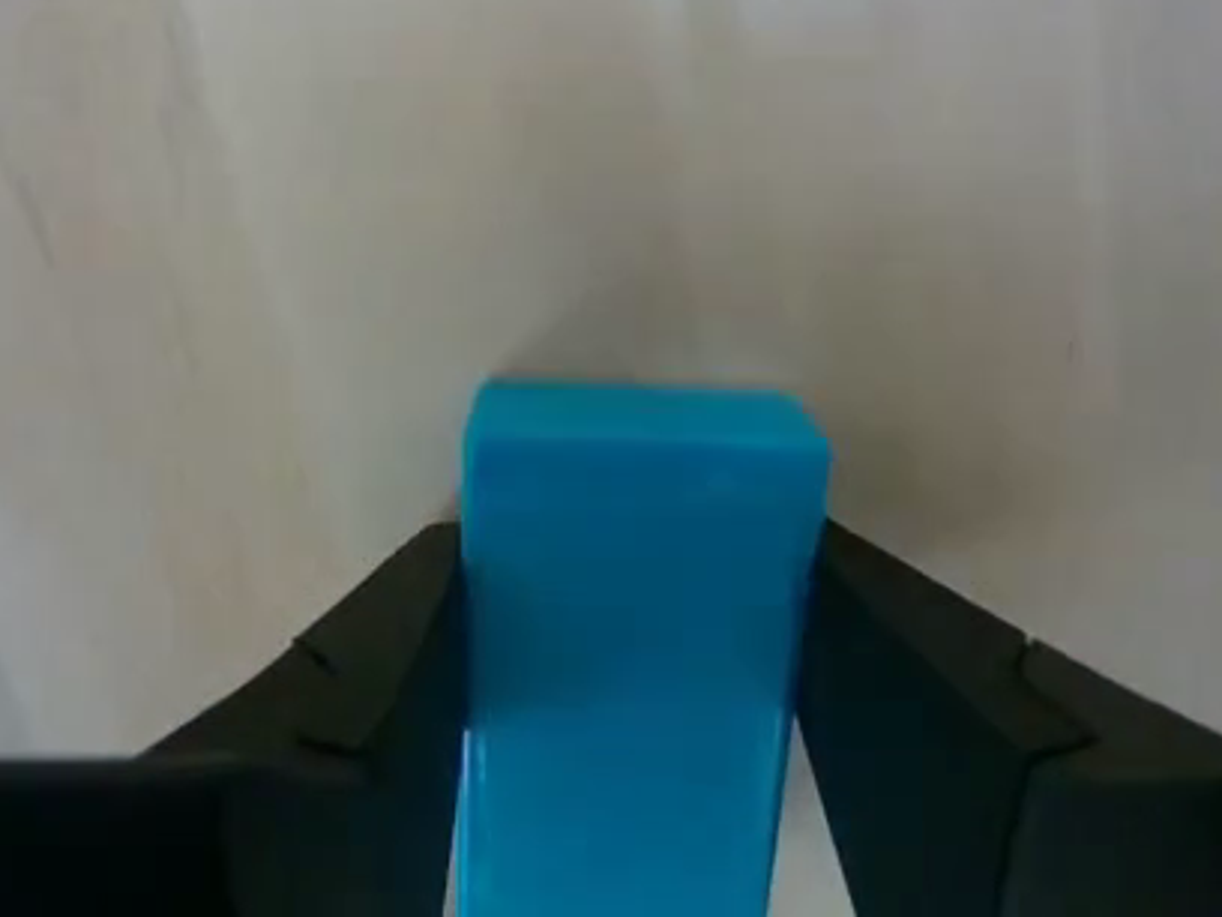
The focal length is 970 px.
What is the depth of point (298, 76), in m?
0.088
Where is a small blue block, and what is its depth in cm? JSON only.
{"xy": [642, 492], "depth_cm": 8.5}
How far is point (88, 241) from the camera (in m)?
0.092
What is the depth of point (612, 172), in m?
0.091
